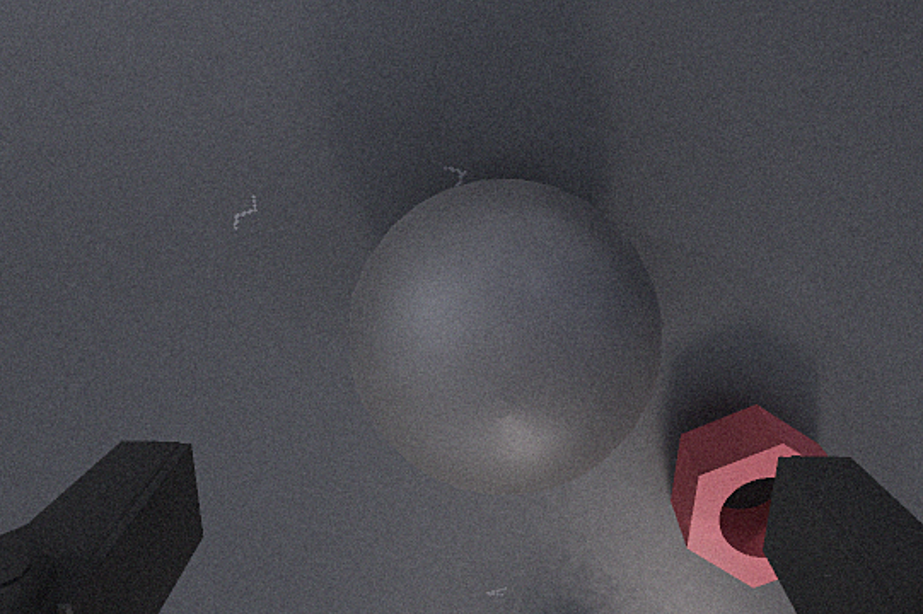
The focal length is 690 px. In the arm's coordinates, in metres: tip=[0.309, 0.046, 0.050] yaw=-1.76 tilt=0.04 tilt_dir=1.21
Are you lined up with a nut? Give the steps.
Nut: pixel (722, 469)
Where the gripper would land: (484, 459)
Offset right in the image ≈ 0.048 m
Offset up in the image ≈ -0.024 m
Image right, in the arm's axes = (cos(yaw), sin(yaw)) = (cos(-1.76), sin(-1.76)) = (-0.188, -0.982)
Image up, in the arm's axes = (-sin(yaw), cos(yaw)) = (0.982, -0.188)
Move = offset right × image right + offset up × image up = 0.048 × (-0.188, -0.982) + (-0.024) × (0.982, -0.188) = (-0.033, -0.043) m
Target = tip + move = (0.309, 0.046) + (-0.033, -0.043) = (0.276, 0.003) m
Distance to move = √((-0.033)² + (-0.043)²) = 0.054 m
Lined up (within 0.02 m)? 0.054 ≥ 0.02, so no
